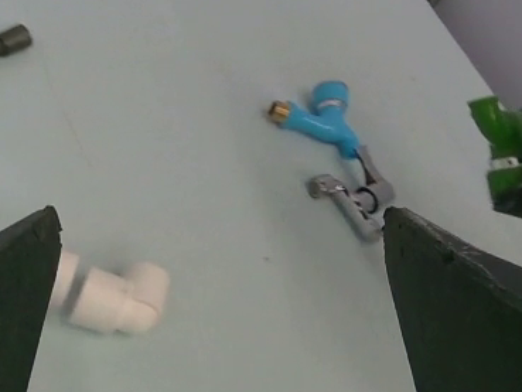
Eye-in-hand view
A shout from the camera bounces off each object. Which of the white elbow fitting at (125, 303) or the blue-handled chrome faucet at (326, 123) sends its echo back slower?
The blue-handled chrome faucet
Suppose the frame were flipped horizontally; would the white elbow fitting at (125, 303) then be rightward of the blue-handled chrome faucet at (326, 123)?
Yes
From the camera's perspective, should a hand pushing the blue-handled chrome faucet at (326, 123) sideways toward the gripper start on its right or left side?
Right
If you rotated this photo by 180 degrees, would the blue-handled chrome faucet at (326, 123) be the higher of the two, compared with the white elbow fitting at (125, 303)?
No
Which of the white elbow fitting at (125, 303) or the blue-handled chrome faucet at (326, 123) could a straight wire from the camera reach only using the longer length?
The blue-handled chrome faucet
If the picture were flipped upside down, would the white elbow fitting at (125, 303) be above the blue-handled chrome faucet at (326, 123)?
Yes
